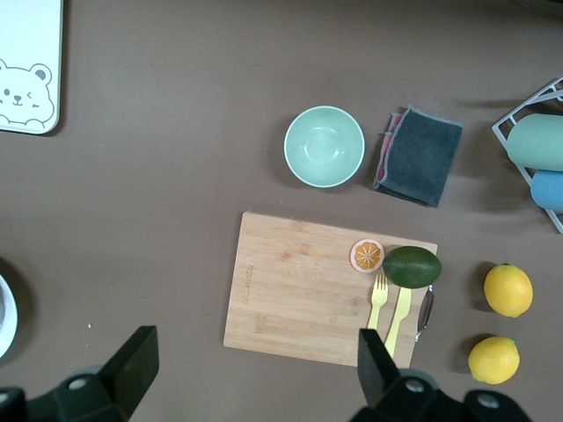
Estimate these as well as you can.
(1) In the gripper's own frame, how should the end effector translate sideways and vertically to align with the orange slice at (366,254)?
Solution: To line the gripper up with the orange slice at (366,254) in its own frame, it should move 6.0 inches right and 2.2 inches down.
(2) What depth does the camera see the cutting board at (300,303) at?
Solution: About 22.8 inches from the camera.
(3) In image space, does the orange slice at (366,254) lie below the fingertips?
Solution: No.
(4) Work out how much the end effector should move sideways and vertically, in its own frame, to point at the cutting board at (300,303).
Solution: The gripper should go 1.7 inches right and 5.6 inches down.
